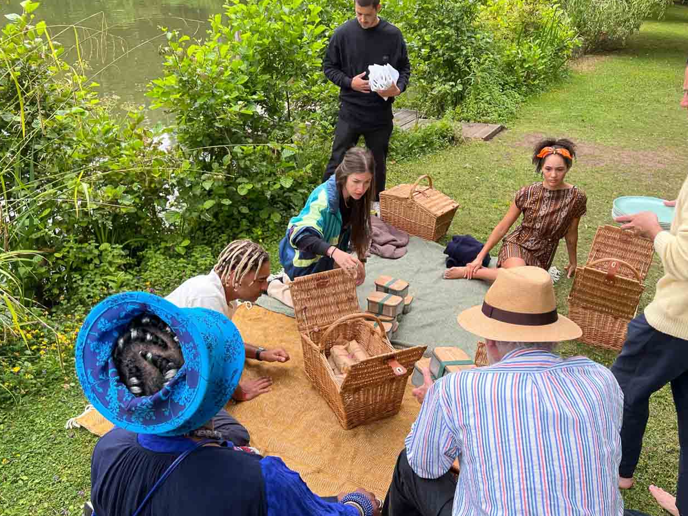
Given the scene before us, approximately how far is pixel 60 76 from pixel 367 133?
2973 millimetres

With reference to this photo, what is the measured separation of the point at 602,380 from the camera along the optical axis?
1.68 m

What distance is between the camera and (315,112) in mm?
6575

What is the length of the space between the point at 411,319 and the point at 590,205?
3114mm

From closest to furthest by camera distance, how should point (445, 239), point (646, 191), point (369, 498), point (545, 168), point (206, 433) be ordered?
1. point (206, 433)
2. point (369, 498)
3. point (545, 168)
4. point (445, 239)
5. point (646, 191)

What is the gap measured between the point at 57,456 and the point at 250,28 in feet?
13.8

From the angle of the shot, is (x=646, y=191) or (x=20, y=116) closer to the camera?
(x=20, y=116)

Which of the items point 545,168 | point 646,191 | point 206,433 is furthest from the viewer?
point 646,191

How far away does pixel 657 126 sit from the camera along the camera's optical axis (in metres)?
9.16

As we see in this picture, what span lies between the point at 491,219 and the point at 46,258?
4.11 meters

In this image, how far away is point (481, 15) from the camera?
440 inches

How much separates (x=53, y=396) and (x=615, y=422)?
321 centimetres

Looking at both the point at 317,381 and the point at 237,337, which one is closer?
the point at 237,337

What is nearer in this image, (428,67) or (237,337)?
(237,337)

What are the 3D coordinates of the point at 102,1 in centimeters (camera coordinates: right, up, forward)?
(-718, 763, 1770)

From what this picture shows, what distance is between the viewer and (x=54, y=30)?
491 inches

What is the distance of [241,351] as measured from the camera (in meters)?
1.75

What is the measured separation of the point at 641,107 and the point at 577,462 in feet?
33.6

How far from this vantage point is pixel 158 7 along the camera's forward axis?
17509mm

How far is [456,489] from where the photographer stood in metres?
1.88

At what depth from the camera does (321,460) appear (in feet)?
10.3

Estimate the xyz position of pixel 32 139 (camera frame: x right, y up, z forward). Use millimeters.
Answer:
(-2458, 931, 4674)

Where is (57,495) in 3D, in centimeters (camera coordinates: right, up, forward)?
(-144, -120, 291)
